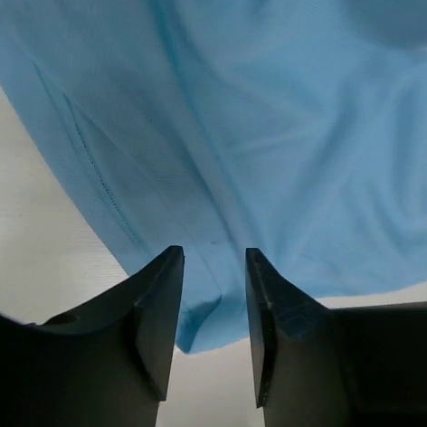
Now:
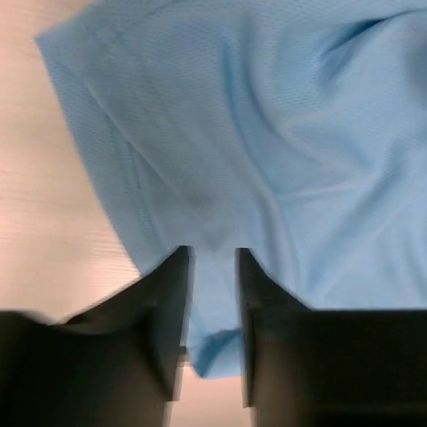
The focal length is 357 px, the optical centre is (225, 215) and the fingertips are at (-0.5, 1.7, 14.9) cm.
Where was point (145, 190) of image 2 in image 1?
[101, 167]
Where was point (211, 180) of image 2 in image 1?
[159, 137]
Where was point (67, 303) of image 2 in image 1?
[51, 299]
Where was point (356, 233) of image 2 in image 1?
[319, 185]
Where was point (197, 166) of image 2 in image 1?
[144, 124]
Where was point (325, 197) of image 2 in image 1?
[279, 147]
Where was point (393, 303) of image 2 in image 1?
[371, 261]
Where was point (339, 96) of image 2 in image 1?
[274, 26]
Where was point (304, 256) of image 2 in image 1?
[265, 215]
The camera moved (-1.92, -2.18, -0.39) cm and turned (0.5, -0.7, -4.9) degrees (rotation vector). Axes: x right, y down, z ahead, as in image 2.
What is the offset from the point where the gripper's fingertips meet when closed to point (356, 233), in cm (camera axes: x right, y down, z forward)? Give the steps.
Same point in image 1: (319, 185)
Lens distortion: small
Corrected for the turn = (319, 185) rotated by (-0.5, 0.7, 4.9) degrees = (326, 196)
Shift in y = 196 − 233 = -37 px
Pixels from centre = 196 − 215 = -19 px
Depth = (focal length × move down − pixels from centre × move ahead) ÷ shift = (357 × (-2.18) − (-19) × (-0.39)) ÷ (-37) = (-778.26 − 7.41) ÷ (-37) = -785.67 ÷ (-37) = 21.2 cm
Right of the camera = (x − centre x) × depth ÷ focal length = (356 − 225) × 21.2 ÷ 357 = 7.8 cm
Down from the camera = (y − centre y) × depth ÷ focal length = (233 − 215) × 21.2 ÷ 357 = 1.1 cm
Offset = (right, down, depth) − fingertips = (7.8, 1.1, 21.2) − (-0.5, 1.7, 14.9) = (8.3, -0.6, 6.3) cm
Between the fingers? no
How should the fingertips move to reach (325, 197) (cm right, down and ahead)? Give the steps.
Same point in image 1: (279, 147)
Lens distortion: small
Corrected for the turn = (279, 147) rotated by (-0.5, 0.7, 4.9) degrees = (289, 155)
Shift in y = 155 − 197 = -42 px
Pixels from centre = 155 − 215 = -60 px
Depth = (focal length × move down − pixels from centre × move ahead) ÷ shift = (357 × (-2.18) − (-60) × (-0.39)) ÷ (-42) = (-778.26 − 23.4) ÷ (-42) = -801.66 ÷ (-42) = 19.1 cm
Right of the camera = (x − centre x) × depth ÷ focal length = (325 − 225) × 19.1 ÷ 357 = 5.4 cm
Down from the camera = (y − centre y) × depth ÷ focal length = (197 − 215) × 19.1 ÷ 357 = -1.0 cm
Offset = (right, down, depth) − fingertips = (5.4, -1.0, 19.1) − (-0.5, 1.7, 14.9) = (5.9, -2.7, 4.2) cm
Between the fingers? no
